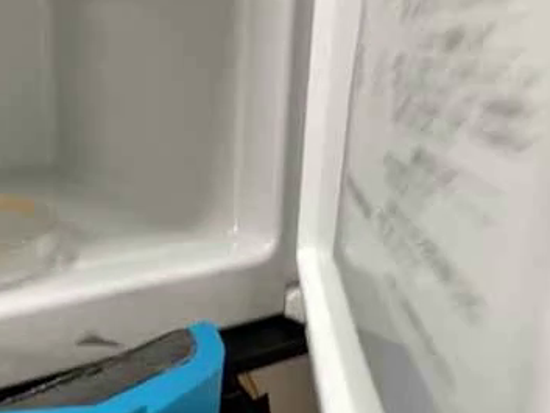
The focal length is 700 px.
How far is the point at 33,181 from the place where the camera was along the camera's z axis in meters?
0.472

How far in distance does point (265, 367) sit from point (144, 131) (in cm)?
16.8

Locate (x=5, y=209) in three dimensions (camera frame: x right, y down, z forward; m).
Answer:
(-0.160, 0.002, 0.405)

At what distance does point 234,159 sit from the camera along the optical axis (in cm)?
35.7

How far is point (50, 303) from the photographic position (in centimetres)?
27.1

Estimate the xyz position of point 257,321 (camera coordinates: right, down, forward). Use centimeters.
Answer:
(-0.8, 5.7, 34.3)

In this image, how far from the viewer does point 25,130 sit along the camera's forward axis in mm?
499

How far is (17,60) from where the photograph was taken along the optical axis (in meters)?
0.486

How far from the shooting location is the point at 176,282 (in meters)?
0.307

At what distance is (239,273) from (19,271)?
10.0 centimetres

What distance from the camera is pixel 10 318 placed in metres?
0.260

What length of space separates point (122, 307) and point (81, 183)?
0.205 m

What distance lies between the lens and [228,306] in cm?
32.6

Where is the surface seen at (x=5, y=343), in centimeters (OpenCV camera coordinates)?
(-10.3, 5.2, 26.0)

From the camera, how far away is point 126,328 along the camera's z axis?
0.292 meters
